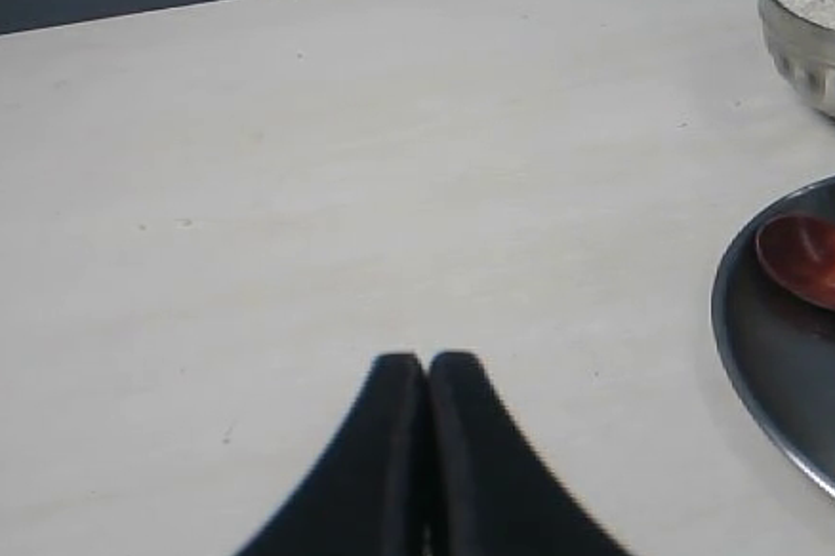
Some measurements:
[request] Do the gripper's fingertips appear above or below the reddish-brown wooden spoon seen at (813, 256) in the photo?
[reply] Below.
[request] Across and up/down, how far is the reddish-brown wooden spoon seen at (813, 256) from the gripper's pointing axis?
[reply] Right by 15.4 cm, down by 8.8 cm.
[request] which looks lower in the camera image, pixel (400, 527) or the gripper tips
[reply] Pixel (400, 527).
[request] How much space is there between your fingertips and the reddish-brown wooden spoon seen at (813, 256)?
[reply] Approximately 29.4 cm.
